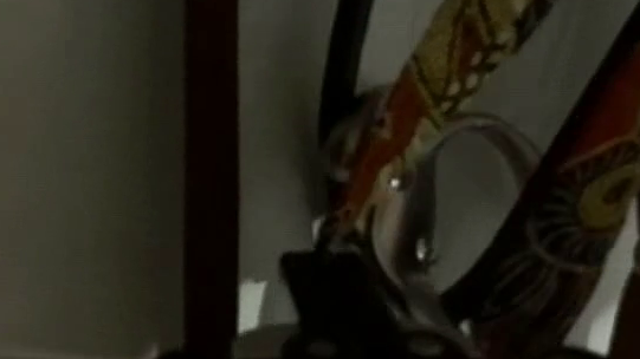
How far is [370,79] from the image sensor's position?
0.726 feet

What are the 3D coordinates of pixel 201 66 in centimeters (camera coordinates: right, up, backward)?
(-2.4, 2.3, -17.3)

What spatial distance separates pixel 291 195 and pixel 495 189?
53 mm

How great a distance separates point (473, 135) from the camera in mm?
225

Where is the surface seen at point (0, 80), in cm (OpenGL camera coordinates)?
(-6.4, 2.0, -16.8)

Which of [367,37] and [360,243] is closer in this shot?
[360,243]

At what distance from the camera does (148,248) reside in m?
0.186

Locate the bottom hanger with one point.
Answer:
(408, 230)

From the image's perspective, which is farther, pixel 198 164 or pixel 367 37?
pixel 367 37

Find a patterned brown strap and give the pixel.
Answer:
[491,1]

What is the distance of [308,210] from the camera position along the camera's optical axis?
0.215 m

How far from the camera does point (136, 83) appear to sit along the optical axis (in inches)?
7.24

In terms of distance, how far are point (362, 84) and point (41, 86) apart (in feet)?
0.269

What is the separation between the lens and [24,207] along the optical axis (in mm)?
171

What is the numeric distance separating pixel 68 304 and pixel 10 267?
0.049ft

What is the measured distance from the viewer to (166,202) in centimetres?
18.8

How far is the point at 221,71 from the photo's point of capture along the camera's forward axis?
174mm

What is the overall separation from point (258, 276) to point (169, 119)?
0.045 meters
